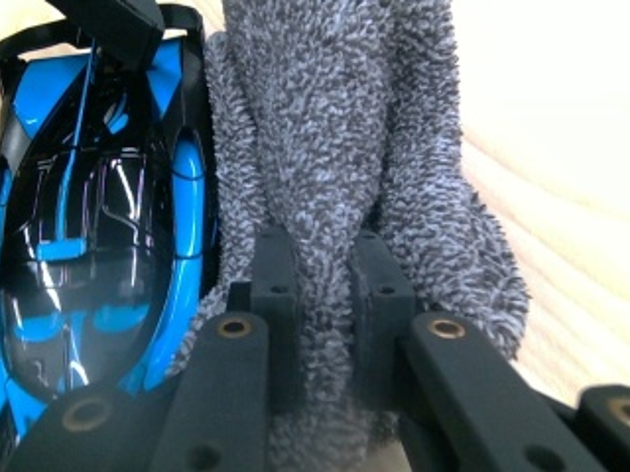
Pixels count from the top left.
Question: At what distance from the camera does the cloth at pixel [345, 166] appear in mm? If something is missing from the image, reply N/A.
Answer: 84

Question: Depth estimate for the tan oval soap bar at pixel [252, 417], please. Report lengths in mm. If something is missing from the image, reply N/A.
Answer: N/A

